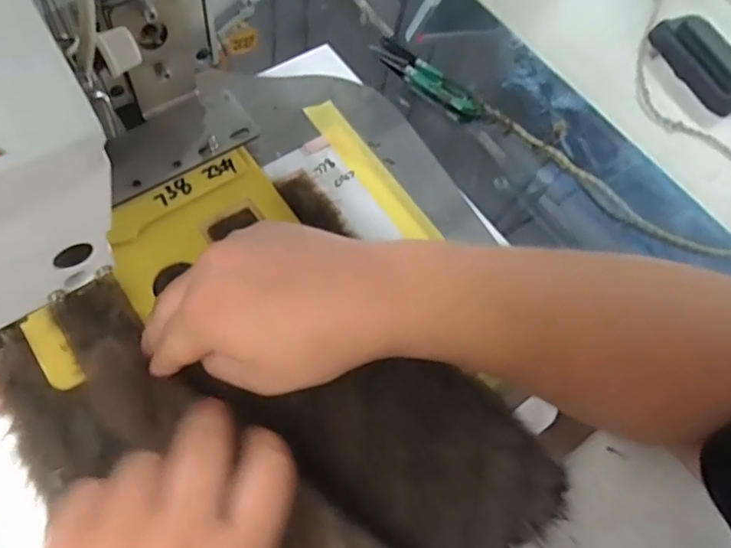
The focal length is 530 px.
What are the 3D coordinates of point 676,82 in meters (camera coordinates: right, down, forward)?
(0.288, -0.179, 0.519)

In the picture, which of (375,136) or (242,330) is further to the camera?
(375,136)

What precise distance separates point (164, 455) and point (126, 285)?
0.14 meters

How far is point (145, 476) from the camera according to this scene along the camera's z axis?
215 millimetres

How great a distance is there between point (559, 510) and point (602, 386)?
0.08m

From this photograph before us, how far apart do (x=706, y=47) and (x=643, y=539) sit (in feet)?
1.42

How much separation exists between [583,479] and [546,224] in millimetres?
178

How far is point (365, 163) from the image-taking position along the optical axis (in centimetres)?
40.3

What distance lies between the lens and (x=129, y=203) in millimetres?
340

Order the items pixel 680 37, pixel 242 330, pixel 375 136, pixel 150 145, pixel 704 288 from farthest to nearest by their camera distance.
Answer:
1. pixel 680 37
2. pixel 375 136
3. pixel 150 145
4. pixel 704 288
5. pixel 242 330

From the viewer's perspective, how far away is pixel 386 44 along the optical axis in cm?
45.6

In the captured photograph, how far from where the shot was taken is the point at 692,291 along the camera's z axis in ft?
1.02

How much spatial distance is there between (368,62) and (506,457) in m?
0.32

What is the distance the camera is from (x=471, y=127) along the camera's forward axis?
1.449 feet

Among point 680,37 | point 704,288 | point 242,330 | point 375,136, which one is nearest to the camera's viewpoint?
point 242,330

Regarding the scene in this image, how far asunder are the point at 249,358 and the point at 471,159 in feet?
0.85

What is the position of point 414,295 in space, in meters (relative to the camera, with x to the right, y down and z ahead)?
(0.024, 0.011, 0.267)

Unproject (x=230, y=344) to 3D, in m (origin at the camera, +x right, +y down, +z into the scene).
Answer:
(-0.064, 0.033, 0.244)

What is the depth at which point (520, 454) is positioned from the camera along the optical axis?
1.041 ft

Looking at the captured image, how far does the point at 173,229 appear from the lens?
1.127ft

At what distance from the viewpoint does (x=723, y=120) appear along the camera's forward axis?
50.2 cm

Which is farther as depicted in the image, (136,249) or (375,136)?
(375,136)
